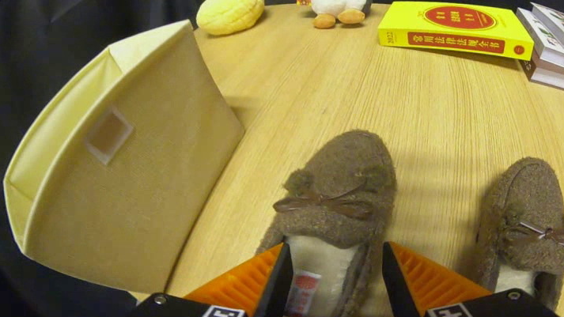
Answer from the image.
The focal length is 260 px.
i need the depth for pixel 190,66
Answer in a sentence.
In camera coordinates, pixel 190,66 has a depth of 22.3 cm.
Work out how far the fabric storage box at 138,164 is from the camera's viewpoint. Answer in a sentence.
In camera coordinates, the fabric storage box at 138,164 has a depth of 19.6 cm.
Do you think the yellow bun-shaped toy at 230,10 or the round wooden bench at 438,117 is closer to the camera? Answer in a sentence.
Between the round wooden bench at 438,117 and the yellow bun-shaped toy at 230,10, the nearer to the camera turns out to be the round wooden bench.
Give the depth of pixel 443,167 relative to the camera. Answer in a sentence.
Measured from the camera, pixel 443,167 is 22.7 cm away.
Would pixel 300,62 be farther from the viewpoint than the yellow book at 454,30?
yes
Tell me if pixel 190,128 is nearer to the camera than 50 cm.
yes
